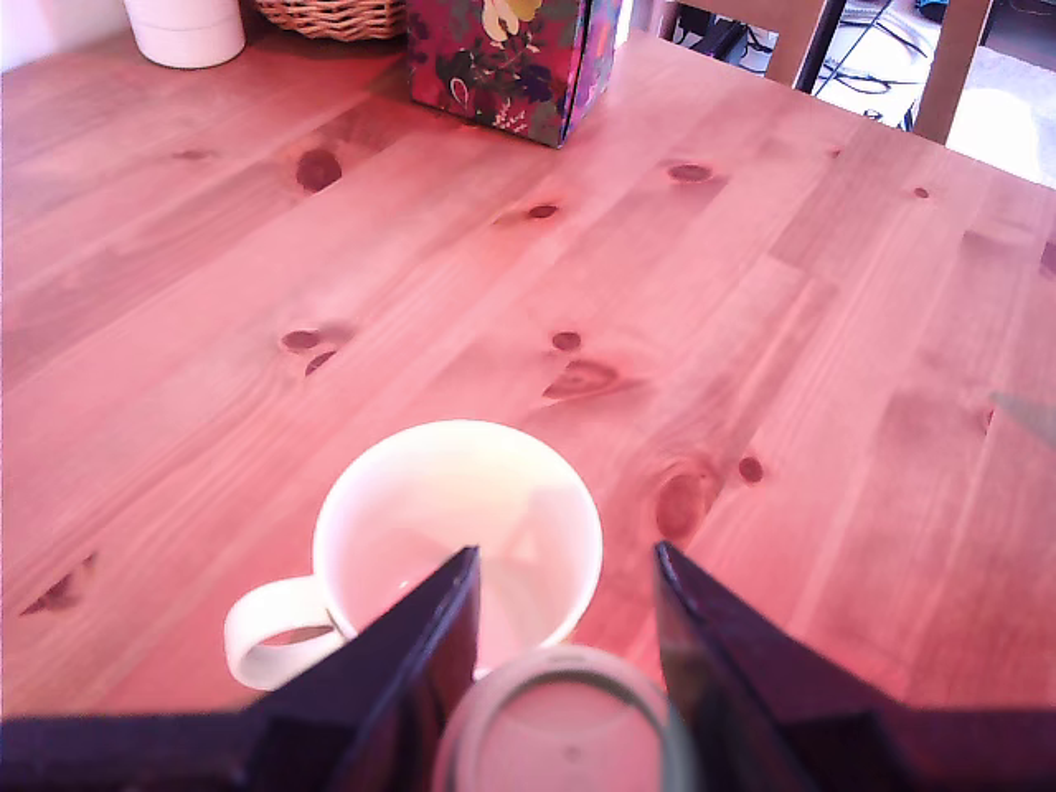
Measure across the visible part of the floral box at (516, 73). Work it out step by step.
True span ≈ 13.2 cm
Endpoints: (411, 73), (608, 73)
Span in the image = 608 - 411 = 197 px
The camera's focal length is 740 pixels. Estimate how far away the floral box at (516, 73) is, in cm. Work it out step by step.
Distance from the camera = focal length * true span / span in the image = 740 * 13.2 / 197 = 49.6 cm
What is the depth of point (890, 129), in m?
0.539
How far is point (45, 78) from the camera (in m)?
0.478
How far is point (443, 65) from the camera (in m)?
0.475
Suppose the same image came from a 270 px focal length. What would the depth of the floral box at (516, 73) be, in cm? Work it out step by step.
Distance from the camera = focal length * true span / span in the image = 270 * 13.2 / 197 = 18.1 cm
